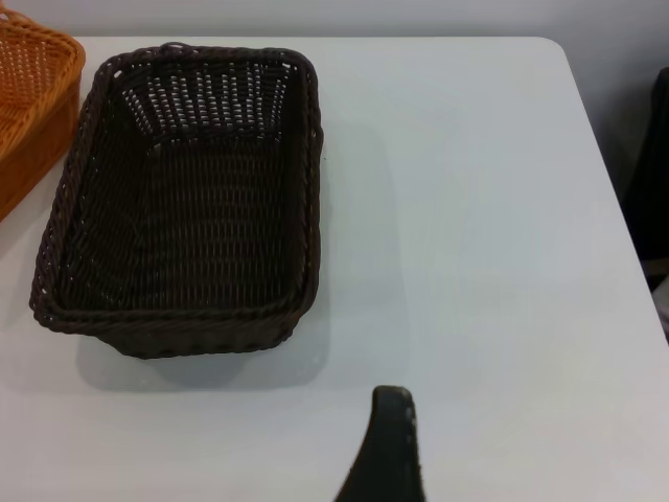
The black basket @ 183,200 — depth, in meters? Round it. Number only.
0.58

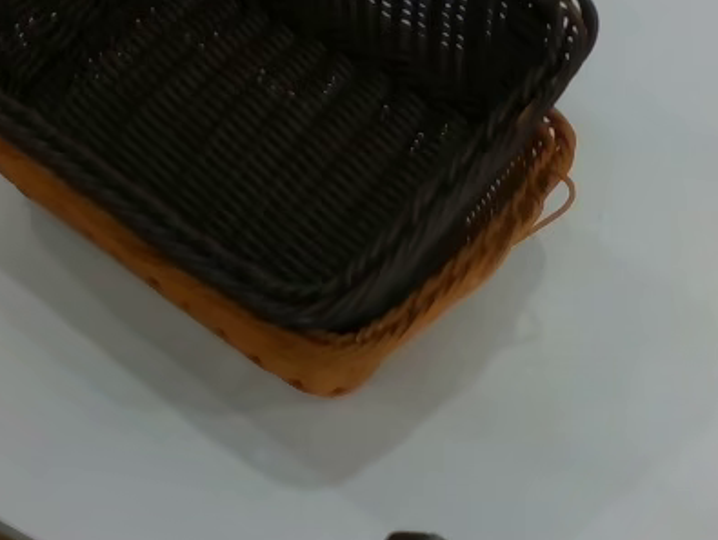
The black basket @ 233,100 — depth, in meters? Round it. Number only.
0.60

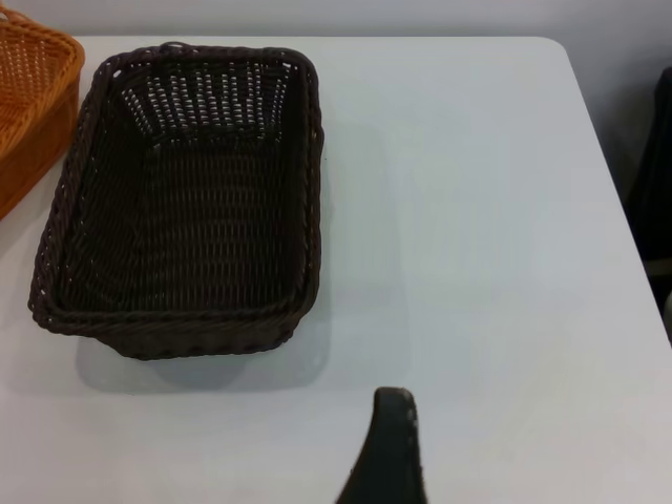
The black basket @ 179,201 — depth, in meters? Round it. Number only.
0.58

